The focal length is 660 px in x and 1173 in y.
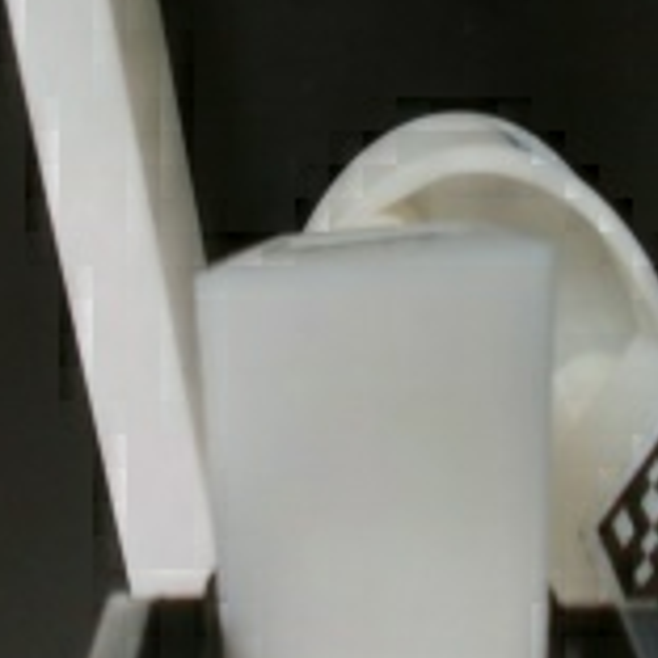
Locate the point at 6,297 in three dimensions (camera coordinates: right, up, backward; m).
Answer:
(-0.084, 0.005, -0.175)

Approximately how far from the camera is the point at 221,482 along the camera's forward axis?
0.256 ft

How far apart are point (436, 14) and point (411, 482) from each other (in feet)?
0.315

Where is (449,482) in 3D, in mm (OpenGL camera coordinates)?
(14, -10, -77)

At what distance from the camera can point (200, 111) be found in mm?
163

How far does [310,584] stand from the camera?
0.079 m

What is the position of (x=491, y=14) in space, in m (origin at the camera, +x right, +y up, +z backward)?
(0.038, 0.042, -0.155)

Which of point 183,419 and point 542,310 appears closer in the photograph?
point 542,310

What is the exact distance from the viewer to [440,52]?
0.158 meters

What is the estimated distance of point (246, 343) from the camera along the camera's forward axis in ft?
0.247

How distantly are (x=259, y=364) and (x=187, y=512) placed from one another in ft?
0.263

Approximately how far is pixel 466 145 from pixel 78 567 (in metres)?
0.124

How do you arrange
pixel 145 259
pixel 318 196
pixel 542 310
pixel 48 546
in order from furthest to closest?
pixel 48 546, pixel 318 196, pixel 145 259, pixel 542 310

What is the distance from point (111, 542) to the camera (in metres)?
0.185

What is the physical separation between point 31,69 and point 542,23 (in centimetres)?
11.2

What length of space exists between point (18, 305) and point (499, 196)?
0.402 feet

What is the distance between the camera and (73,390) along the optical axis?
0.178m

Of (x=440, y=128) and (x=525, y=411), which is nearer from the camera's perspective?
(x=525, y=411)

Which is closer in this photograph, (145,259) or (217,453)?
(217,453)

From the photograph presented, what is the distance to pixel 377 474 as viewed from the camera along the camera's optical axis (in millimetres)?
77

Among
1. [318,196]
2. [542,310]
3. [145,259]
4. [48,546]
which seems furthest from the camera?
[48,546]

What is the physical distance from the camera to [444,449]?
0.076 meters
